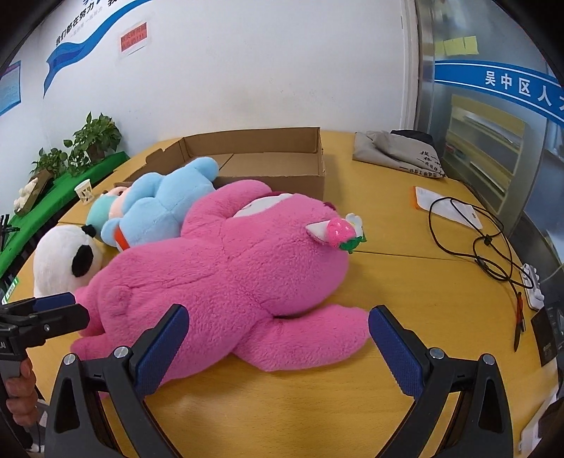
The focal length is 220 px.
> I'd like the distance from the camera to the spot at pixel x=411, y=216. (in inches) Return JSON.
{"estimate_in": 14.4}
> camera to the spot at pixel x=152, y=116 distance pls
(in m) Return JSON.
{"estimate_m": 0.917}
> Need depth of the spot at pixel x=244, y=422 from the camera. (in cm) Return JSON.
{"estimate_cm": 14.7}
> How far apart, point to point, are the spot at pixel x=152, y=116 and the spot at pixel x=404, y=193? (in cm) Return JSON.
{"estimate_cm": 128.0}
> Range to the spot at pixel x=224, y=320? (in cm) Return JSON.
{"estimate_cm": 16.2}
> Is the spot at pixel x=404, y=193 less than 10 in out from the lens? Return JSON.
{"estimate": false}
